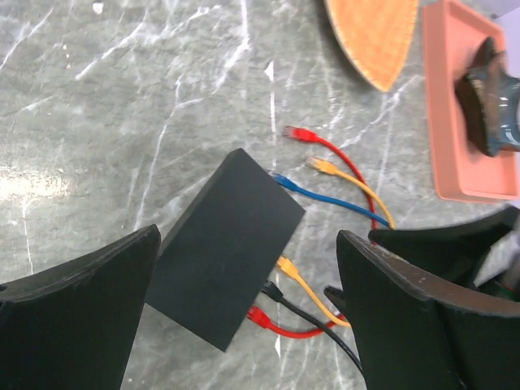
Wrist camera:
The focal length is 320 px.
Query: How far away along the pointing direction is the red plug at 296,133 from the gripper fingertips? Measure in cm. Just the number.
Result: 20.6
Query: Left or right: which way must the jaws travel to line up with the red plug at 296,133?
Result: right
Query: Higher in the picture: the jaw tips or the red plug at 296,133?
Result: the red plug at 296,133
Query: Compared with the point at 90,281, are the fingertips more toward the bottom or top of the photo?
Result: top
